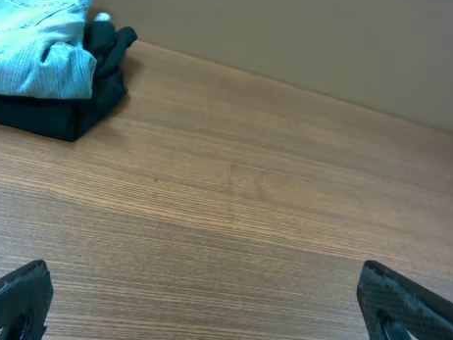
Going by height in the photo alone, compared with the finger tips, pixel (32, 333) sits lower.
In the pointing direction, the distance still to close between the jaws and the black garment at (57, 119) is 21.4 cm.
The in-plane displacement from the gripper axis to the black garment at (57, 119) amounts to 14.0 cm to the left and 2.0 cm down.
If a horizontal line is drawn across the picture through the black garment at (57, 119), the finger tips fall below it.
